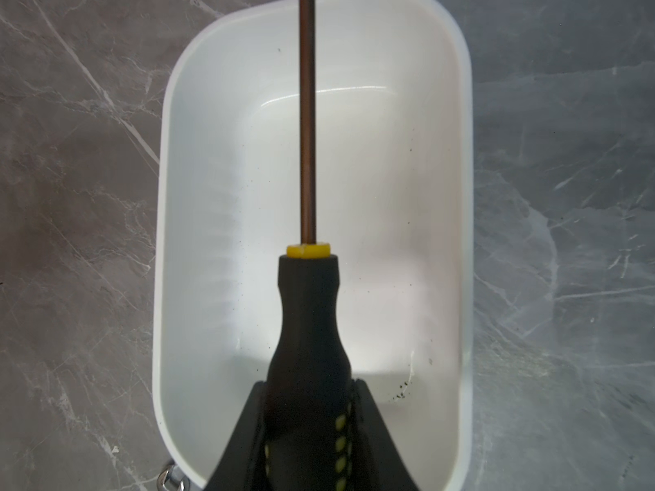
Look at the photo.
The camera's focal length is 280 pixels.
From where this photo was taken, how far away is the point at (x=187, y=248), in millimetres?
170 millimetres.
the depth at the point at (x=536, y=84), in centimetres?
17.5 centimetres.
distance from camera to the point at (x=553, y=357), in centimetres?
17.1 centimetres.
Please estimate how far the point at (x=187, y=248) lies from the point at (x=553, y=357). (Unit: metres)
0.231 metres.
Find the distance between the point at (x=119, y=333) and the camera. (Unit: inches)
9.5 inches.
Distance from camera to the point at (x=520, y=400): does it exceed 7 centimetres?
Yes.
